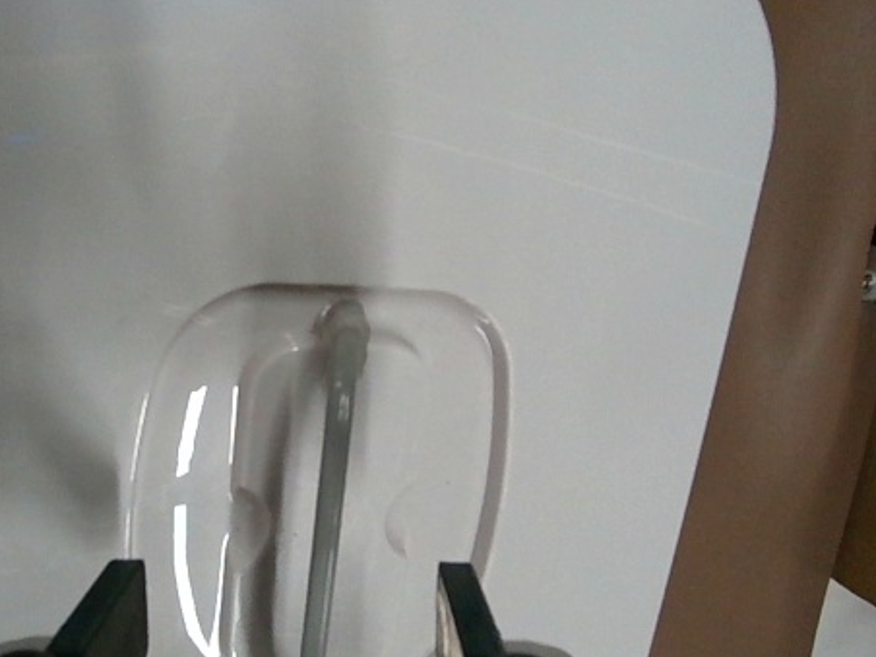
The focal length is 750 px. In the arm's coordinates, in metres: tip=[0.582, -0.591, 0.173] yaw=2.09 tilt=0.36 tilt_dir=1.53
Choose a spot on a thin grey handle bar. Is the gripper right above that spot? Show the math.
Thin grey handle bar: at (336, 504)
Spot straight below the gripper: (265, 561)
Error right in the picture ≈ 0.017 m
Error up in the picture ≈ 0.017 m
Picture right, in the arm's axes = (cos(yaw), sin(yaw)) = (cos(2.09), sin(2.09)) = (-0.496, 0.868)
Picture up, in the arm's axes = (-sin(yaw), cos(yaw)) = (-0.868, -0.496)
Move = error right × picture right + error up × picture up = 0.017 × (-0.496, 0.868) + 0.017 × (-0.868, -0.496) = (-0.023, 0.006) m
Goal = tip + move = (0.582, -0.591) + (-0.023, 0.006) = (0.559, -0.585) m
Distance to move = √((-0.023)² + 0.006²) = 0.024 m
Lined up (within 0.02 m)? 0.024 ≥ 0.02, so no
